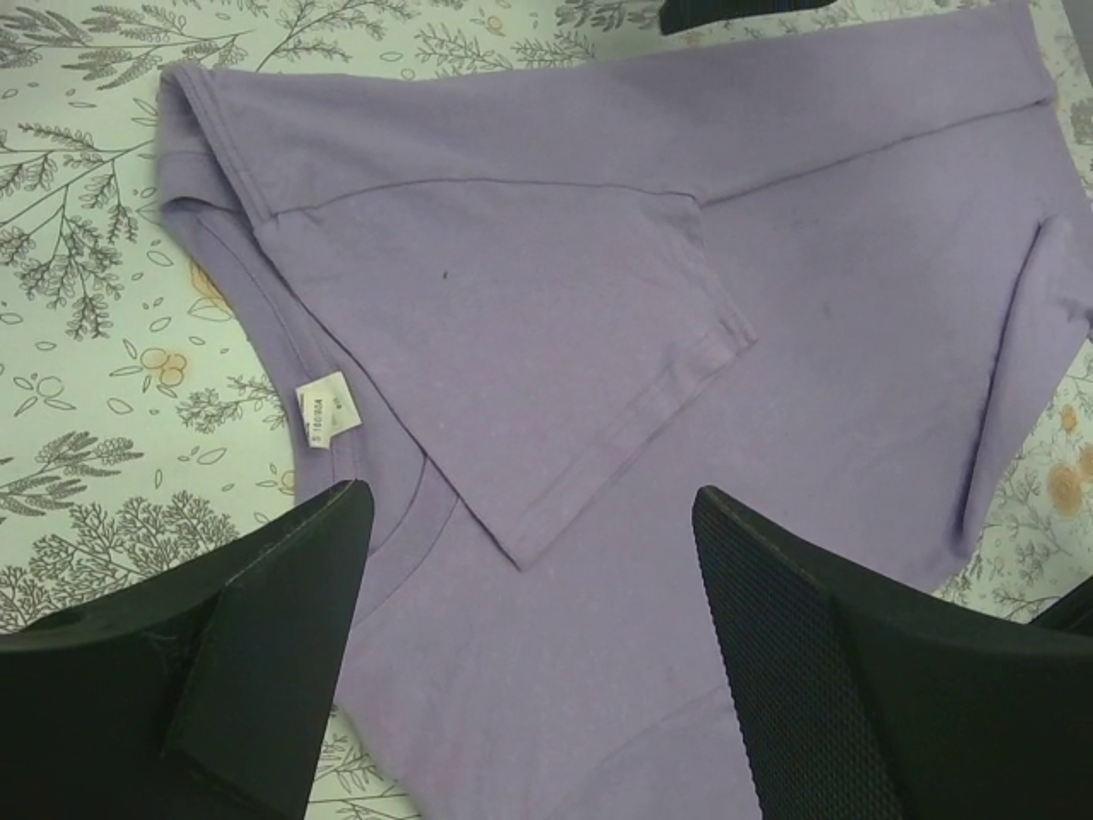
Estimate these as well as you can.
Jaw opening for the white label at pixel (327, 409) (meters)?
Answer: 0.023
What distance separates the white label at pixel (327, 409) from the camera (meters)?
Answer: 0.285
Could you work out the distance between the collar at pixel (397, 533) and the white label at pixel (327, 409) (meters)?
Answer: 0.062
